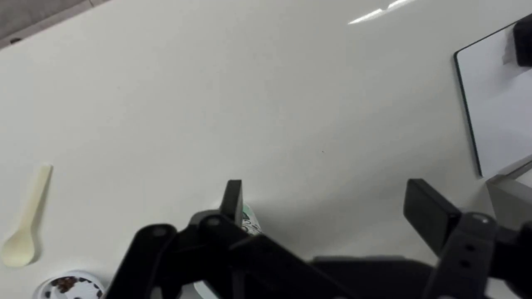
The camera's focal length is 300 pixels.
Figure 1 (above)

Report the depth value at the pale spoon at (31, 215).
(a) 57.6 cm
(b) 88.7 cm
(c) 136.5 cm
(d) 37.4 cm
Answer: (d) 37.4 cm
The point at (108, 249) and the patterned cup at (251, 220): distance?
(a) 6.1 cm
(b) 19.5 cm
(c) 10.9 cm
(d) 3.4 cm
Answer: (b) 19.5 cm
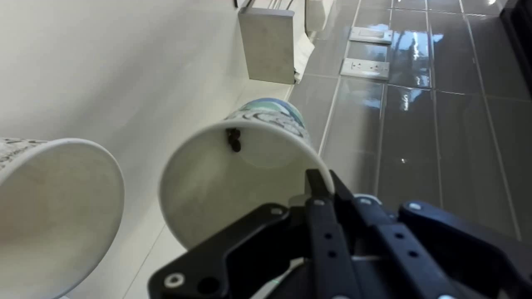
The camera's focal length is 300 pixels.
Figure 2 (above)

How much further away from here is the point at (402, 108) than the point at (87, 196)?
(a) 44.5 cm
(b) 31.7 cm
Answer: (a) 44.5 cm
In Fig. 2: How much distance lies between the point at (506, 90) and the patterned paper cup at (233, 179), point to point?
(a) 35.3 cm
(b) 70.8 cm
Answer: (b) 70.8 cm
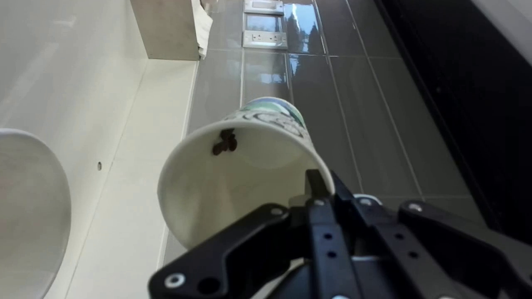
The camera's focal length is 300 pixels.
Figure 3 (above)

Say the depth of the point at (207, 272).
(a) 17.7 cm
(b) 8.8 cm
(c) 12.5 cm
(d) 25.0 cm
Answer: (b) 8.8 cm
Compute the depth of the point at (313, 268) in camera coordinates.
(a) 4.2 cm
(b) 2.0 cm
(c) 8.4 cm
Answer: (c) 8.4 cm
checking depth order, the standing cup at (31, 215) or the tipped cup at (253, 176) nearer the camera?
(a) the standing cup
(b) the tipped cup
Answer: (a) the standing cup
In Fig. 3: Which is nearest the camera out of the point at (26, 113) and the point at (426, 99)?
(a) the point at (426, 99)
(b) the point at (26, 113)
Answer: (b) the point at (26, 113)
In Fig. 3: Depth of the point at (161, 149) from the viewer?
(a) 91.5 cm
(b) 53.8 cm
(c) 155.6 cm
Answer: (b) 53.8 cm
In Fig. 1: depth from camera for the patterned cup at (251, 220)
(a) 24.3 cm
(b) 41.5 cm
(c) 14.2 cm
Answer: (b) 41.5 cm
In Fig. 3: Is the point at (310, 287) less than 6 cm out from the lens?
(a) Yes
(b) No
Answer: (b) No
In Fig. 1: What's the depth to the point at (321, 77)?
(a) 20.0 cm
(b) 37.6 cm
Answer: (b) 37.6 cm
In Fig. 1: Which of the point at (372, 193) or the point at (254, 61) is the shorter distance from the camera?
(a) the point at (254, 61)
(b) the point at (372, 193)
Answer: (a) the point at (254, 61)
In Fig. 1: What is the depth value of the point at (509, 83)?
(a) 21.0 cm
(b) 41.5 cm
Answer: (b) 41.5 cm
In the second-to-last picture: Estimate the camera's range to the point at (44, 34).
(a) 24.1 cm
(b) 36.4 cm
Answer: (a) 24.1 cm
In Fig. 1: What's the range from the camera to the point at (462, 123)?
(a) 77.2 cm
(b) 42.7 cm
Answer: (b) 42.7 cm
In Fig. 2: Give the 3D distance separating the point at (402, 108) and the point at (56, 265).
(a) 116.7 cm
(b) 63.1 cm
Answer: (b) 63.1 cm
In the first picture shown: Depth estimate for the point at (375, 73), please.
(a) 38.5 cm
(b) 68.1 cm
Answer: (a) 38.5 cm
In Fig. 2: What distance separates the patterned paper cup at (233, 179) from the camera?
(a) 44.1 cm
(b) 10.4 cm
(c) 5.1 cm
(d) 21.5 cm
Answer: (d) 21.5 cm
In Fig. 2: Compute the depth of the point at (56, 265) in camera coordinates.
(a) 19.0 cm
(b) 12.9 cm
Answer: (a) 19.0 cm
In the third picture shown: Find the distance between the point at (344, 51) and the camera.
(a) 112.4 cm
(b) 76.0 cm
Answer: (b) 76.0 cm
